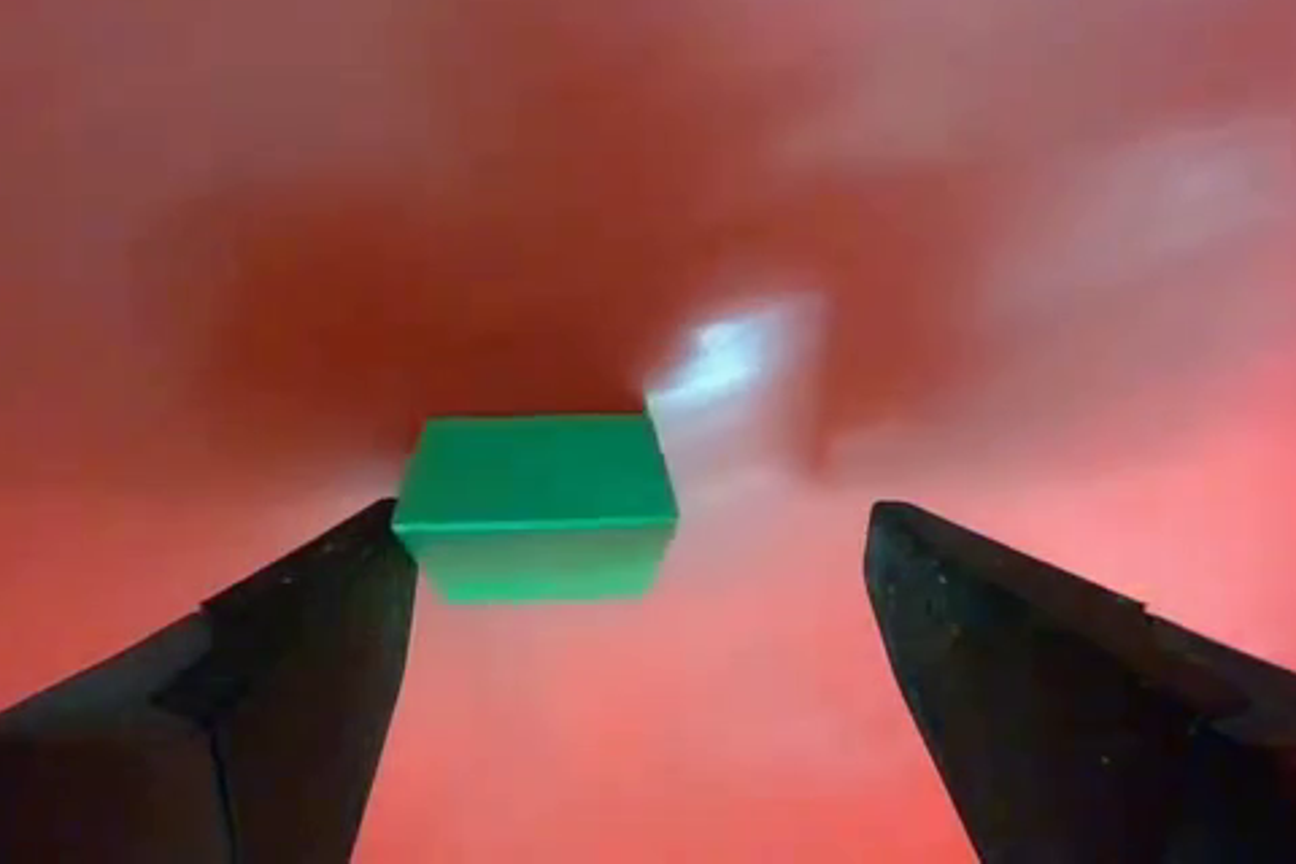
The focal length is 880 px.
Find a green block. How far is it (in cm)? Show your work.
Location: (535, 511)
Endpoints: (395, 513), (675, 505)
Size in the image = √((675 - 395)² + (513 - 505)²) = 280 px
Actual size ≈ 3.1 cm
Distance = focal length · actual size / size in the image = 880 · 3.1 / 280 = 9.7 cm
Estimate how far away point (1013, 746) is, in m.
0.077
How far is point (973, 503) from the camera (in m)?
0.132
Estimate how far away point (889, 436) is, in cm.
12.8
